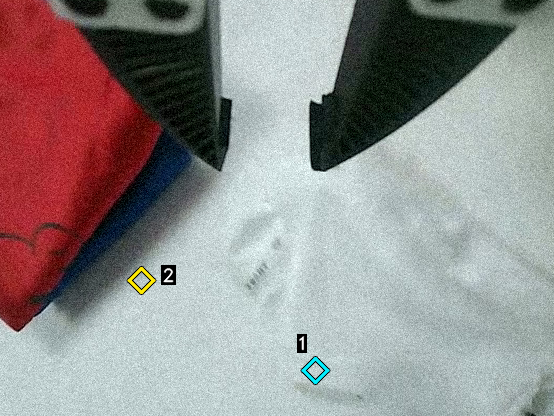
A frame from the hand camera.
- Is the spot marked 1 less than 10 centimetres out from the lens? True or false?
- False
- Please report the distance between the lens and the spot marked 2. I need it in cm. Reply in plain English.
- It's about 26.5 centimetres away.
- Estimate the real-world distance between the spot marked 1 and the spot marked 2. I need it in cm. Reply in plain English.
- ~10.7 centimetres
